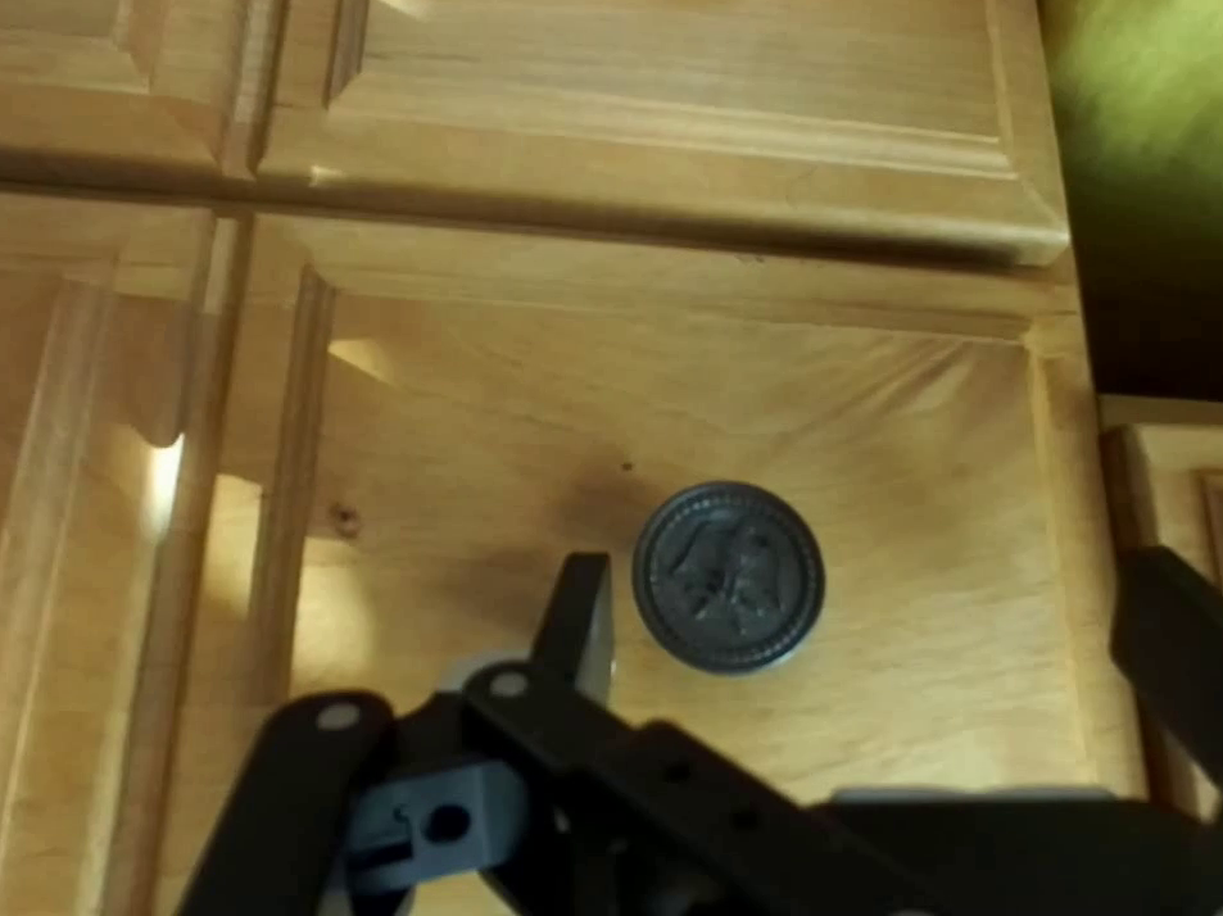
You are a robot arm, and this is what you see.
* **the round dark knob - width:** 3.1cm
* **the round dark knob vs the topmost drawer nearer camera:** The round dark knob
